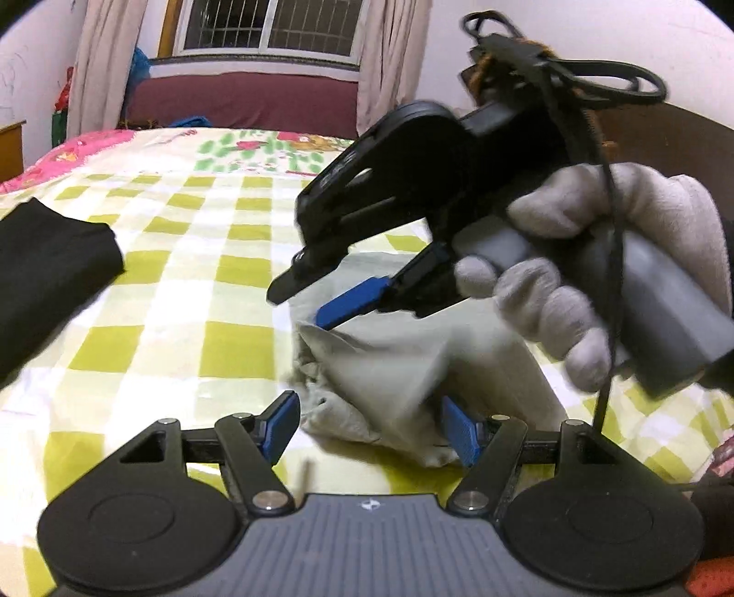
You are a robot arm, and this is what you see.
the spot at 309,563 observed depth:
0.04 metres
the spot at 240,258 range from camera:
0.35 metres
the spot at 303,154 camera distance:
0.83 metres
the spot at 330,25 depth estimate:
1.78 metres
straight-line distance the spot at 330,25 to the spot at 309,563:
2.77 metres
